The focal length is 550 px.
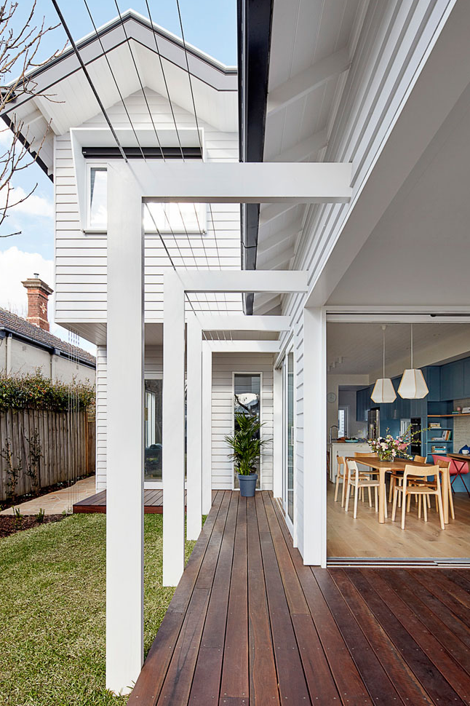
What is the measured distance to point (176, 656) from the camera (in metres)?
3.05

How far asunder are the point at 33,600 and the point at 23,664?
122cm

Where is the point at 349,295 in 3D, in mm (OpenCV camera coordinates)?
(994, -498, 4748)

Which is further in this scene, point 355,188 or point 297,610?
point 297,610

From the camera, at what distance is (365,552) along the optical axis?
5407 millimetres

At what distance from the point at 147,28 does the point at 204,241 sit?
2.75 meters

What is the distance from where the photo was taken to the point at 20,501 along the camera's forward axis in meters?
8.72

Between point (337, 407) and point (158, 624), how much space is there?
1270cm

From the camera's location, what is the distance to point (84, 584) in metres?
4.91

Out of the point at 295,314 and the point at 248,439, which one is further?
the point at 248,439

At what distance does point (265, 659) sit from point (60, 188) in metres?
6.76

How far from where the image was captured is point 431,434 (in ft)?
35.5

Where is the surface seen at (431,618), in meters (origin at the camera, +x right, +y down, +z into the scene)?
(1.27, 1.71, 3.62)

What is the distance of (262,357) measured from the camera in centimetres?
1054

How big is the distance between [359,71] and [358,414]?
15.1m

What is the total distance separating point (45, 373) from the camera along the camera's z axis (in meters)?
12.1

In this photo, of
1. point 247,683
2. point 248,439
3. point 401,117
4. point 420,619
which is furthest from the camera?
point 248,439

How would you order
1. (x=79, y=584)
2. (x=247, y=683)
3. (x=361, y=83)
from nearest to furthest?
(x=361, y=83) → (x=247, y=683) → (x=79, y=584)

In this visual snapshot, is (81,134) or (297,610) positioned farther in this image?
(81,134)

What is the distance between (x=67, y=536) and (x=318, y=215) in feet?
16.6

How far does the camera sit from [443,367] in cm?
1056

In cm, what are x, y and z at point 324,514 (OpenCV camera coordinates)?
(78, 141, 487)

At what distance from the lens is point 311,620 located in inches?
141
